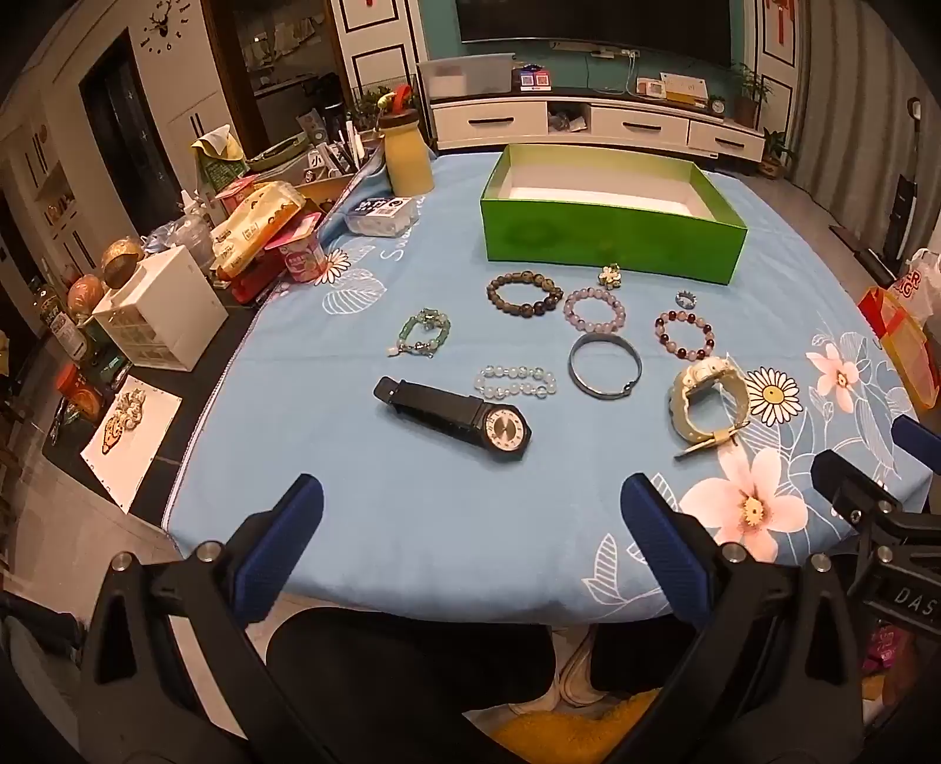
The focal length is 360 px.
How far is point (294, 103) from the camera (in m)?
2.39
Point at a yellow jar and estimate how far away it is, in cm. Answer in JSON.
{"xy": [406, 152], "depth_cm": 46.3}
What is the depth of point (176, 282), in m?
0.29
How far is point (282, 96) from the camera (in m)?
2.18
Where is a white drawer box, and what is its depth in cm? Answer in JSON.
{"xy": [501, 120], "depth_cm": 154.5}
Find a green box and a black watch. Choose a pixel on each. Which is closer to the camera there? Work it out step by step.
Green box: at (570, 205), depth ≈ 29.8 cm
Black watch: at (498, 428), depth ≈ 22.2 cm
Compare the depths: 22.2 < 29.8
Closer: black watch
